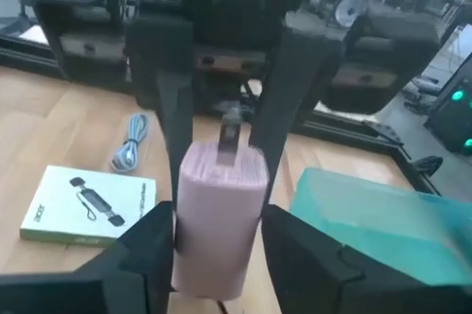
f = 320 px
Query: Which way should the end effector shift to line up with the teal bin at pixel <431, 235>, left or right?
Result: Right, as far as I can tell.
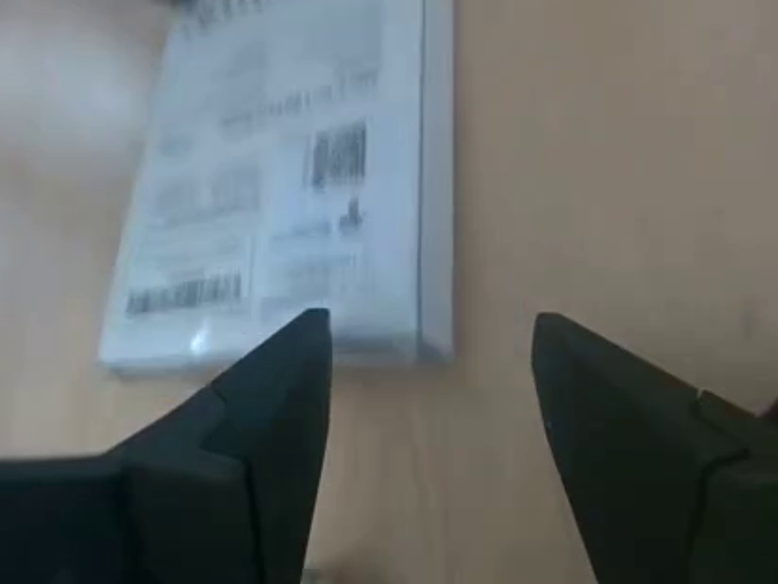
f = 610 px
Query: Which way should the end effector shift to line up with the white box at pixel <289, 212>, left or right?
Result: Left, as far as I can tell.
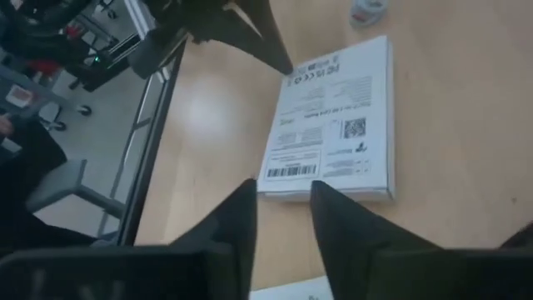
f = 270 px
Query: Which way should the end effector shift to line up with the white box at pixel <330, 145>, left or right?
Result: Right, as far as I can tell.
